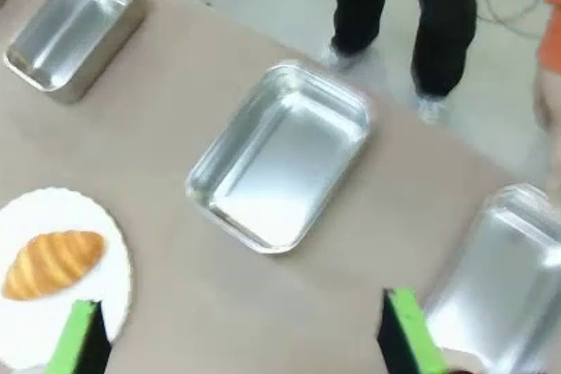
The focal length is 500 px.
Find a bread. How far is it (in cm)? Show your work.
Location: (56, 262)
Edge pixels: (46, 233), (59, 291)
Size in pixels = sqrt((59 - 46)**2 + (291 - 233)**2) = 59 px
True size ~ 6.6 cm
Distance from the camera = focal length * true size / size in pixels = 500 * 6.6 / 59 = 55.9 cm
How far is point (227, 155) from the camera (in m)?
0.537
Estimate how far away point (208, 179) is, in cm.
52.7
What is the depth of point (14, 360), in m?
0.528
